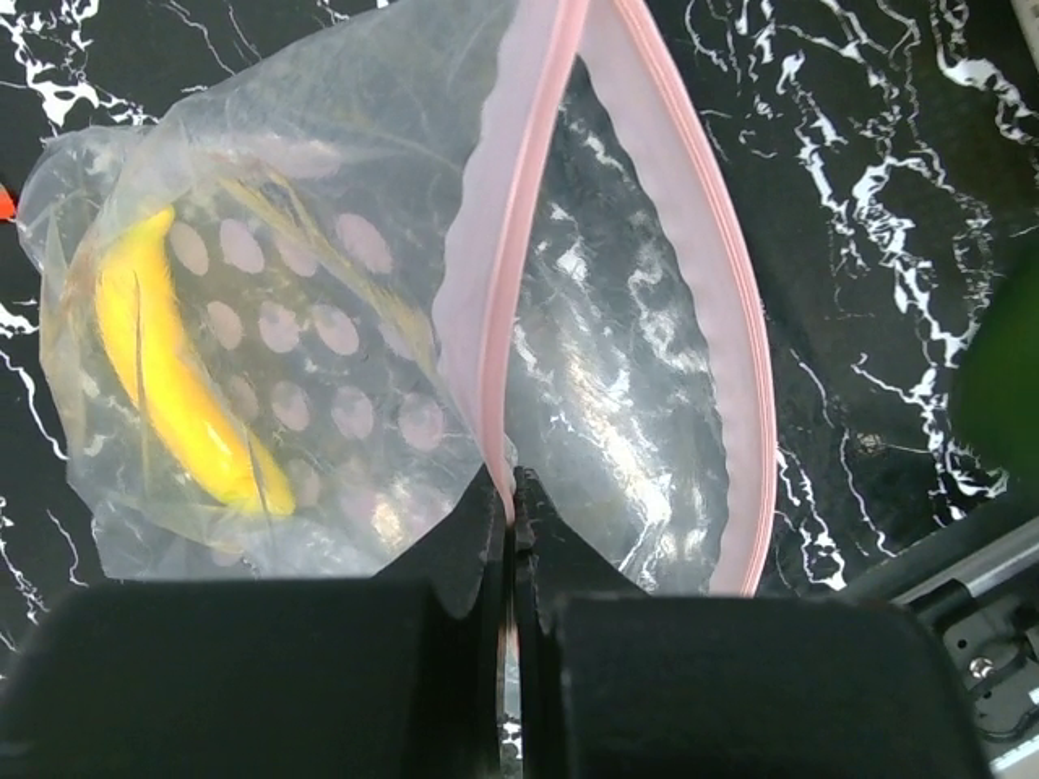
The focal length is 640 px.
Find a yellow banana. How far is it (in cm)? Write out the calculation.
Pixel: (215, 447)
Opposite edges: (121, 238), (236, 508)
Apparent size = √((236 − 121)² + (508 − 238)²) = 293 px
True size ≈ 15.3 cm
Distance from the camera = focal length × true size ÷ apparent size = 640 × 15.3 ÷ 293 = 33.4 cm
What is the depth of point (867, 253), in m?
0.359
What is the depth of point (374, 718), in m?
0.031
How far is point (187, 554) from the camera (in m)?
0.359
